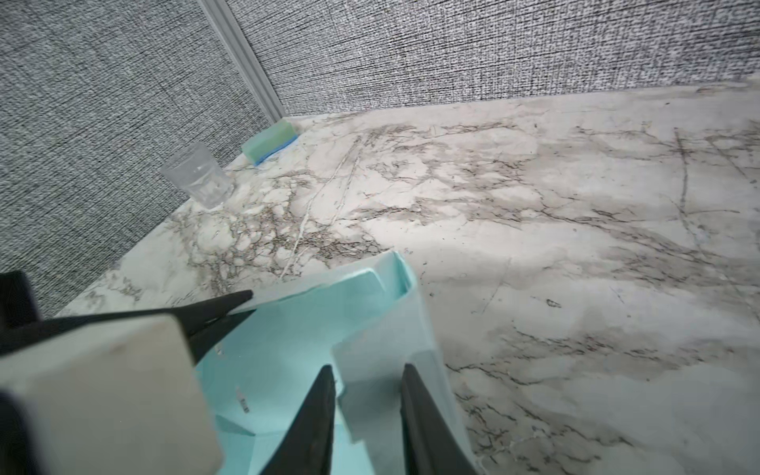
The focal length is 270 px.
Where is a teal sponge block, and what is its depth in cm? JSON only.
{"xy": [275, 137], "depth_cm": 54.9}
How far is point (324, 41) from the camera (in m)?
0.534
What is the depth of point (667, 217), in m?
0.198
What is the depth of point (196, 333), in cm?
11.9
